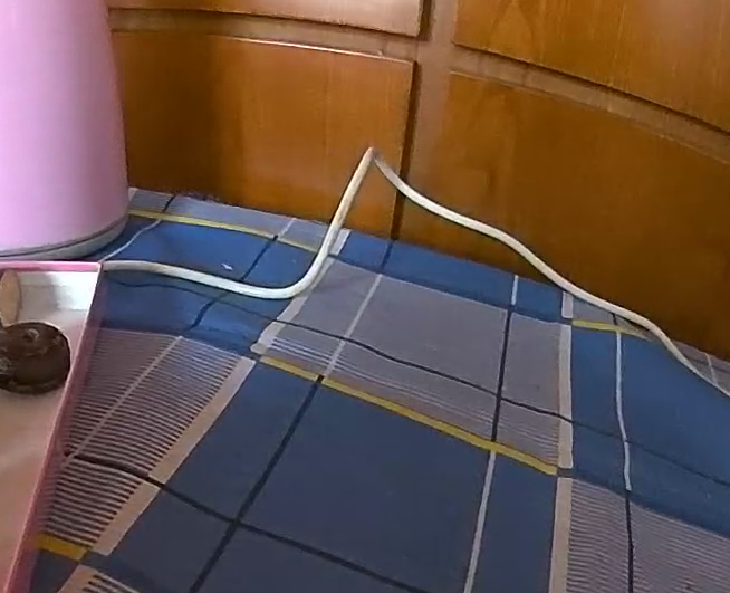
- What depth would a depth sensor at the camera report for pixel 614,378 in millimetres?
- 422 millimeters
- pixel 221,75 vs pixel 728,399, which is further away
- pixel 221,75
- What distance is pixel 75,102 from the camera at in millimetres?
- 396 millimeters
